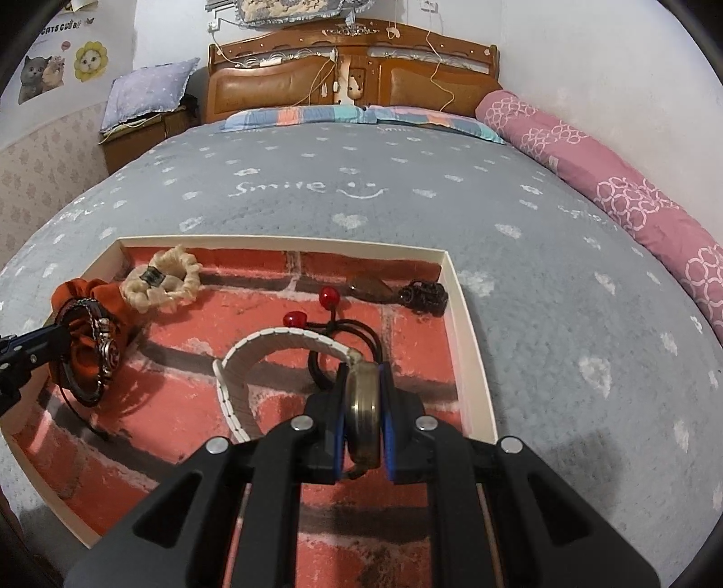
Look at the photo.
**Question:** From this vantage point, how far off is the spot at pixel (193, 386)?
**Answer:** 14.1 cm

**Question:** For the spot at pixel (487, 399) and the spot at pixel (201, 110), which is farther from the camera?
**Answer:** The spot at pixel (201, 110)

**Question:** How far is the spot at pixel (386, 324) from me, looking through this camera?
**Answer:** 19.0 cm

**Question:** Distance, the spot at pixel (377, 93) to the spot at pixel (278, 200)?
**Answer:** 134.0 cm

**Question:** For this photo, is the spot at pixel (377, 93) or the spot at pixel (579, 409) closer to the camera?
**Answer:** The spot at pixel (579, 409)

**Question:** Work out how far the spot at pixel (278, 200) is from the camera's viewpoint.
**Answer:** 34.9 cm

